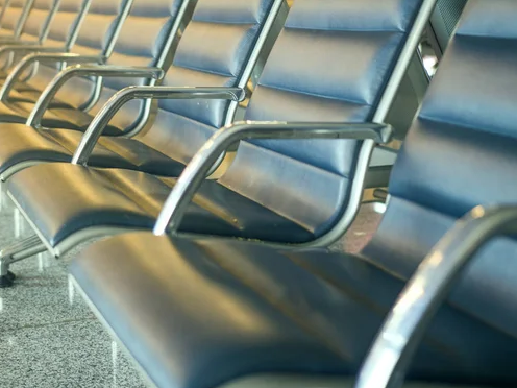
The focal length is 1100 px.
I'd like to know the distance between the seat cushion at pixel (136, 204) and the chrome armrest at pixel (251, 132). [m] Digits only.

0.27

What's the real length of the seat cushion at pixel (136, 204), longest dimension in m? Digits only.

0.56

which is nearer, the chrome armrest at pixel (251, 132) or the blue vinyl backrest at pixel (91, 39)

chrome armrest

